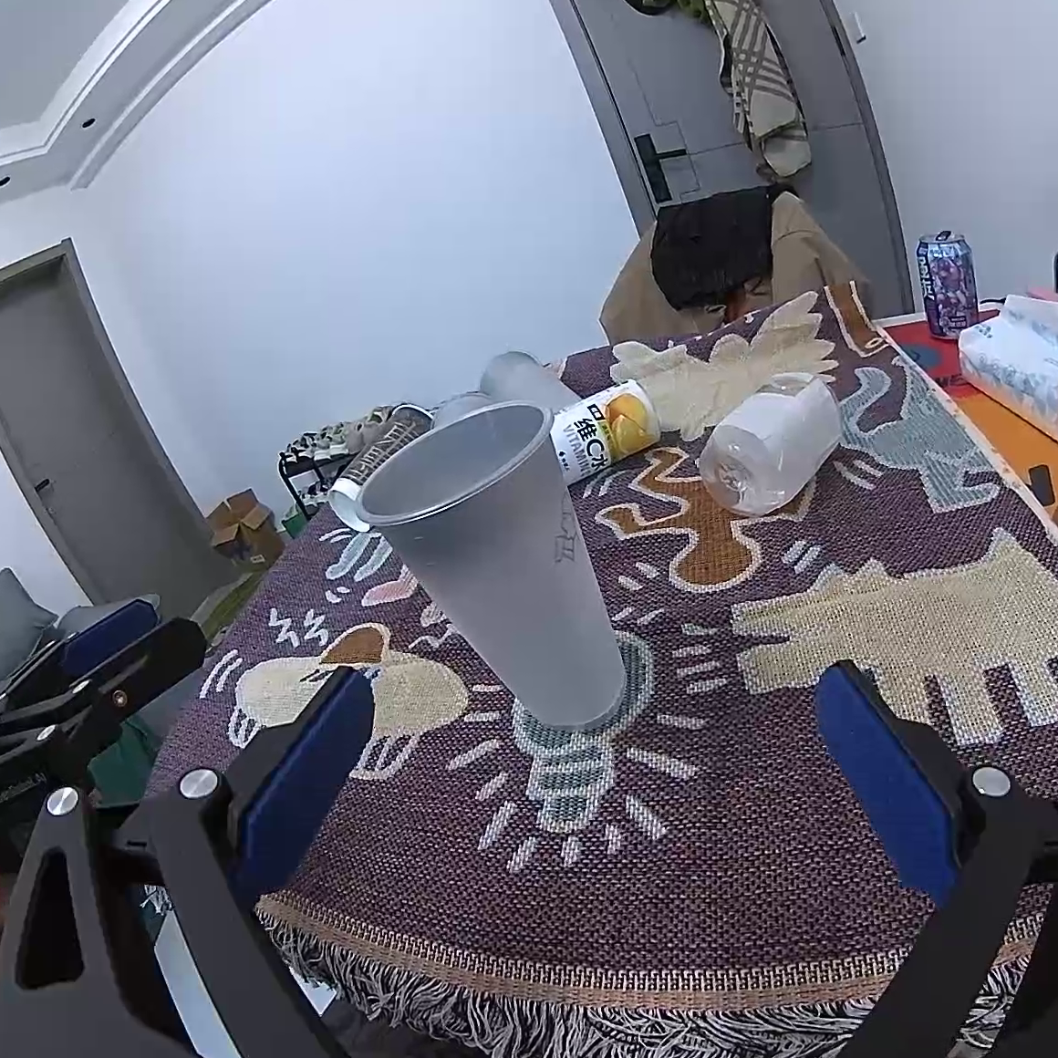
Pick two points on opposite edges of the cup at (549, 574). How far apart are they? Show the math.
True size: about 14.1 cm
Opposite edges: (427, 434), (620, 655)
Apparent size = sqrt((620 - 427)^2 + (655 - 434)^2) = 293 px
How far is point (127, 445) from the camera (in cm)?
206.6
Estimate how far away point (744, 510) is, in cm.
36.7
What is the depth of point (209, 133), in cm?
150.3
